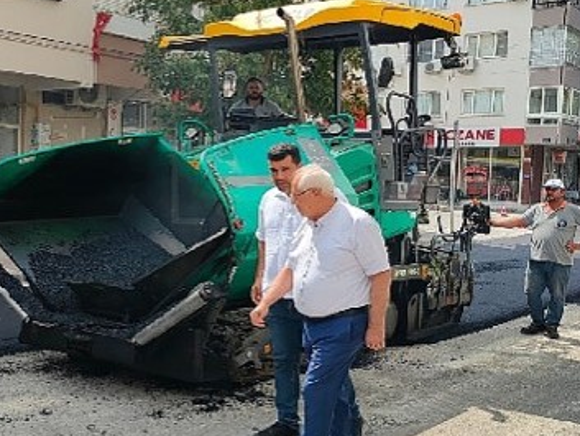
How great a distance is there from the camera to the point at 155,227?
6346 millimetres

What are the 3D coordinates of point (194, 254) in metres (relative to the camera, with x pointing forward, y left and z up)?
(5.56, 0.60, -0.23)

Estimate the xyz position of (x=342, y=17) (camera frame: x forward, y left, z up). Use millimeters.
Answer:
(6991, -405, 1567)

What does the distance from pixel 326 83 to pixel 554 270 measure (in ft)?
9.71

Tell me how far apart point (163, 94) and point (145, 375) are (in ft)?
33.9

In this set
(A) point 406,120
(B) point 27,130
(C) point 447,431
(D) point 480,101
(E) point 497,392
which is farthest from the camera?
(D) point 480,101

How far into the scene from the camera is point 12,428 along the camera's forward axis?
16.4 feet

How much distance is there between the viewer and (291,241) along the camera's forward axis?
478cm

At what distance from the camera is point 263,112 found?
7.32 meters

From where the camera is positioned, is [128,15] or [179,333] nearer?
[179,333]

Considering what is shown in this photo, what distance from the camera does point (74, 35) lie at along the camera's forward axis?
17936 millimetres

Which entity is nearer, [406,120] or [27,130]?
[406,120]

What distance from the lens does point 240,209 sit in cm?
571

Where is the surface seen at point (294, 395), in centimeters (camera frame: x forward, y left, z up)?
(500, -3, -100)

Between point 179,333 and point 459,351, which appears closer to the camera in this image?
point 179,333

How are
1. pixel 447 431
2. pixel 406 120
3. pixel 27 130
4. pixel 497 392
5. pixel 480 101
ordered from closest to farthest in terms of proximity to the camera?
pixel 447 431 < pixel 497 392 < pixel 406 120 < pixel 27 130 < pixel 480 101

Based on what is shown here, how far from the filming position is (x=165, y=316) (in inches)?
215

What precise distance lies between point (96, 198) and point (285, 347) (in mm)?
2316

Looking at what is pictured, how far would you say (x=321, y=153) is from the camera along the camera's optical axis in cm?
638

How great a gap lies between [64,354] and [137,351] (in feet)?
5.30

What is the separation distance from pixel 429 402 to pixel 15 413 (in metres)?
2.74

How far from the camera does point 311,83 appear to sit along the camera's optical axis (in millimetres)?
7479

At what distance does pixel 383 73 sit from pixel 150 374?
9.76ft
